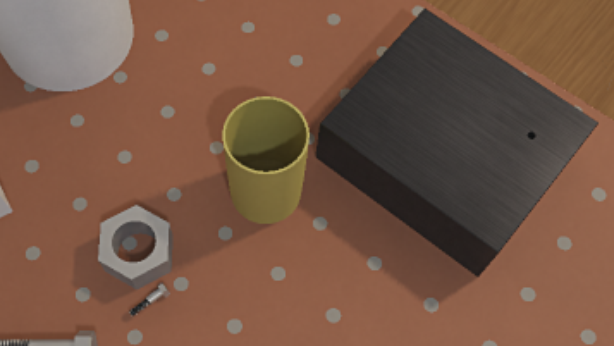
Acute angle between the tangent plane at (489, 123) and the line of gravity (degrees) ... 90°
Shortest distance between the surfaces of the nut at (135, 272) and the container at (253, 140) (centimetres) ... 4.0cm
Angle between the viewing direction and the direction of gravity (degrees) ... 25°
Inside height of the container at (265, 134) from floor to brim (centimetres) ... 7.0cm
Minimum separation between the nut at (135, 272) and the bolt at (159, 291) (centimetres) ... 0.4cm
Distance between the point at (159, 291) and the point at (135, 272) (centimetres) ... 2.0cm
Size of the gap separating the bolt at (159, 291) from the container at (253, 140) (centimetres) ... 6.2cm
